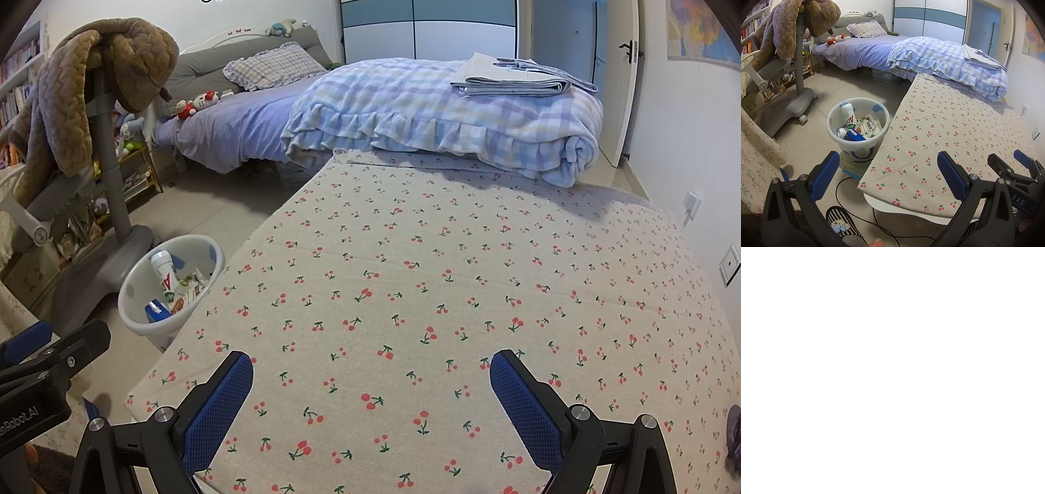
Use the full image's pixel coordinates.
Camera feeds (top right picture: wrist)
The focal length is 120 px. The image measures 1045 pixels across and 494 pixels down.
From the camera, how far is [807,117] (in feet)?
2.38

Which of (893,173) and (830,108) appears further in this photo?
(830,108)

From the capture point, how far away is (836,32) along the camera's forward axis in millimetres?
1154

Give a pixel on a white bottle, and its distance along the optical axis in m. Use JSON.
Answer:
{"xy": [849, 116], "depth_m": 0.352}

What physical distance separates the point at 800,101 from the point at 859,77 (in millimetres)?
680

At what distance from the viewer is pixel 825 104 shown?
2.753 ft

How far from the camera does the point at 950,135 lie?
28.4 cm

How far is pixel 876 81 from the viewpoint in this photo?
43.89 inches

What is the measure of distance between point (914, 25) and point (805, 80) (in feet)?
7.90

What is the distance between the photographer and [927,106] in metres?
0.37

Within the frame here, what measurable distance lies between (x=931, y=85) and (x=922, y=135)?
296mm

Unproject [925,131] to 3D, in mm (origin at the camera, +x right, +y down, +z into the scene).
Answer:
(95, 32, 290)

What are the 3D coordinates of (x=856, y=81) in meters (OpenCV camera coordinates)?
(-0.325, -0.392, 1.118)

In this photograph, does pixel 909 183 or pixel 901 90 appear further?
pixel 901 90

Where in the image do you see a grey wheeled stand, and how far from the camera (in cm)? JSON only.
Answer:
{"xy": [796, 91], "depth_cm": 78.5}

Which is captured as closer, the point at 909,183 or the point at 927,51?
the point at 909,183

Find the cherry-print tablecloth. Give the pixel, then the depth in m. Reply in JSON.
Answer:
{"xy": [950, 137], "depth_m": 0.280}

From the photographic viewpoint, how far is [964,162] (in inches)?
8.81

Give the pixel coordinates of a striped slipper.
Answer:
(841, 226)

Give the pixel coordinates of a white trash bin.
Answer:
(832, 131)

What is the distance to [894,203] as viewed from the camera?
0.534 feet

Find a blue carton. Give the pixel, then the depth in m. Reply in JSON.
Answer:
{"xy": [853, 137], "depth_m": 0.292}

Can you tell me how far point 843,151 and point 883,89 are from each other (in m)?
0.79
